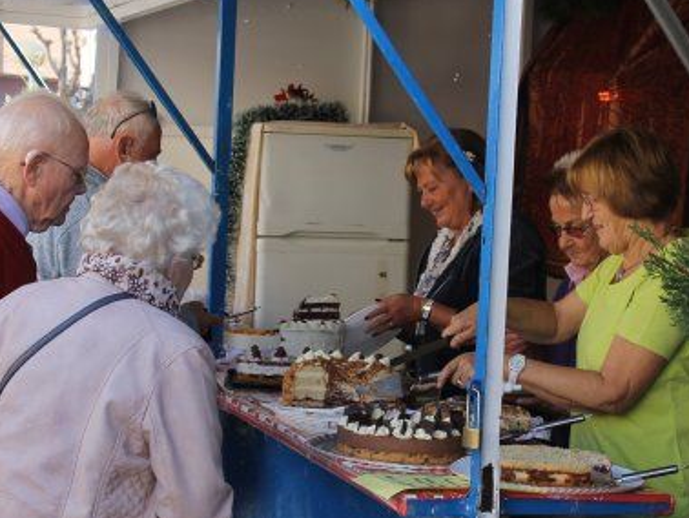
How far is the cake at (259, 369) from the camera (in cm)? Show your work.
Endpoints: (228, 363), (291, 363)
True span ≈ 20.1 cm
Apparent span = 291 − 228 = 63 px
Focal length ≈ 1590 px
Distance = focal length × true span / apparent span = 1590 × 20.1 / 63 = 507.3 cm
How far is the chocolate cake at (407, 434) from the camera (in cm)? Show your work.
Endpoints: (334, 436), (463, 436)
True span ≈ 30.5 cm
Apparent span = 463 − 334 = 129 px
Distance = focal length × true span / apparent span = 1590 × 30.5 / 129 = 375.9 cm
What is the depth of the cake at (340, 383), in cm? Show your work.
Endpoints: (281, 382), (400, 382)
True span ≈ 34.8 cm
Apparent span = 400 − 281 = 119 px
Distance = focal length × true span / apparent span = 1590 × 34.8 / 119 = 465.0 cm
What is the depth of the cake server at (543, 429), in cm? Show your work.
Endpoints: (501, 439), (586, 419)
True span ≈ 22.8 cm
Apparent span = √((586 − 501)² + (439 − 419)²) = 87 px
Distance = focal length × true span / apparent span = 1590 × 22.8 / 87 = 416.7 cm
